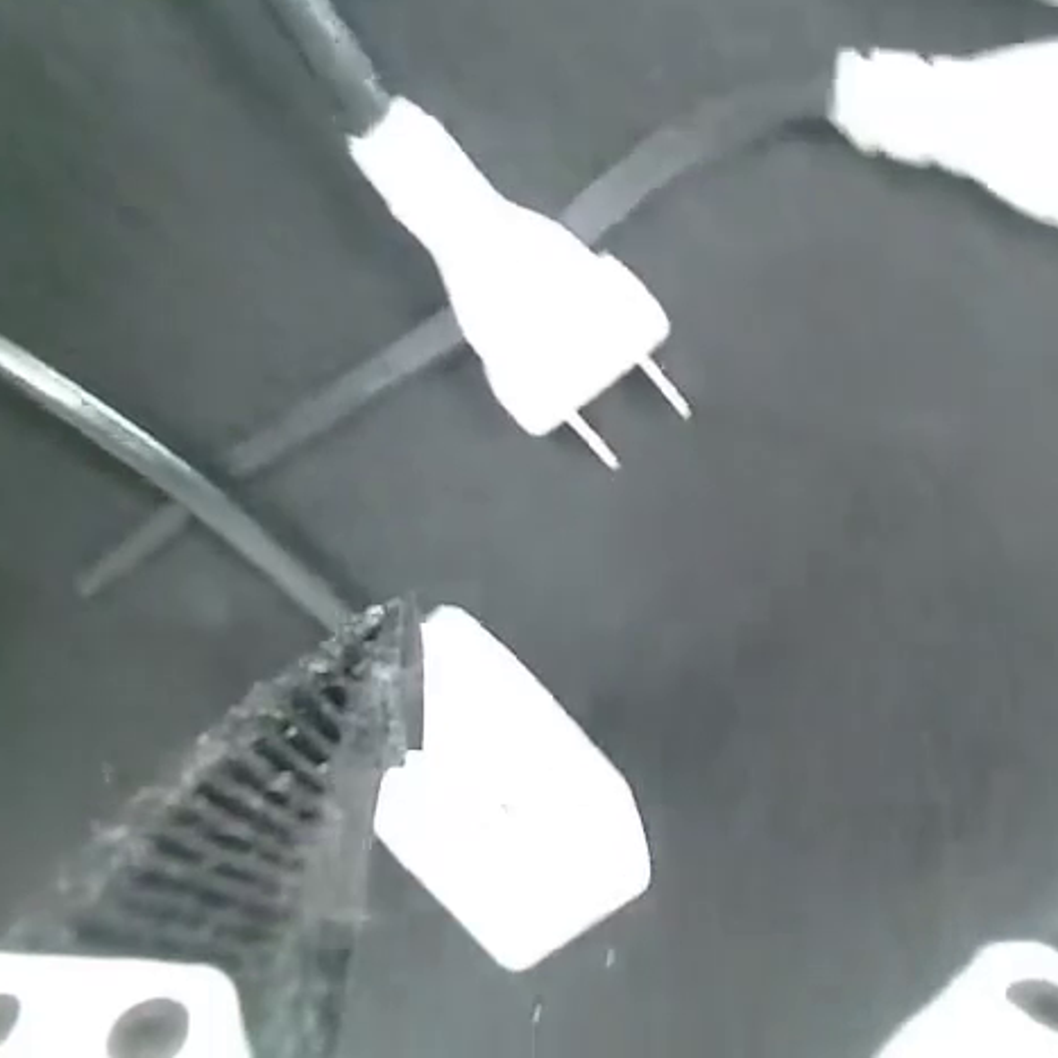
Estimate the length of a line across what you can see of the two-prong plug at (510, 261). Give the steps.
Physical size ~ 4.9 cm
Opposite edges: (392, 103), (606, 389)
Size in the image = sqrt((606 - 392)**2 + (389 - 103)**2) = 357 px
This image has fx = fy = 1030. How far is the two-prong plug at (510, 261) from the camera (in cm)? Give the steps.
Depth = focal length * physical size / size in the image = 1030 * 4.9 / 357 = 14.1 cm
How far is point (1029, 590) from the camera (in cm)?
17.0
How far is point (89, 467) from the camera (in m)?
0.154
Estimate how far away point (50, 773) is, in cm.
17.4
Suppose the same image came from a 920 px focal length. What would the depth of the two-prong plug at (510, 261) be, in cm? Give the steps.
Depth = focal length * physical size / size in the image = 920 * 4.9 / 357 = 12.6 cm
